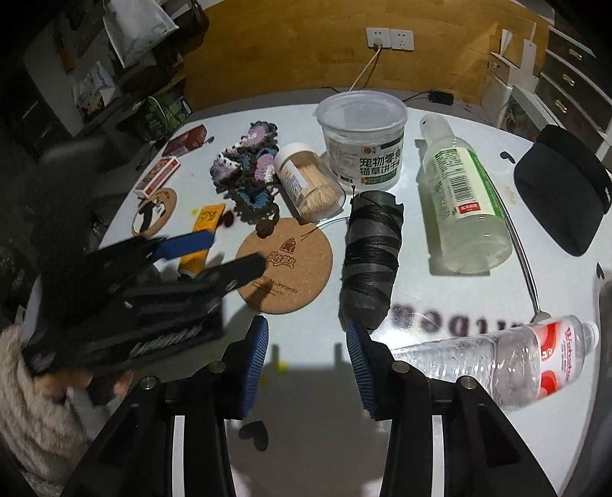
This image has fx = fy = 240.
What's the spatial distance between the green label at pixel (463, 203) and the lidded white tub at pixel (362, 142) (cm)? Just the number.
9.8

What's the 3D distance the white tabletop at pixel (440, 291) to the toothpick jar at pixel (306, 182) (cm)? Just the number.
15.2

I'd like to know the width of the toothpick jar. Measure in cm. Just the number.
4.6

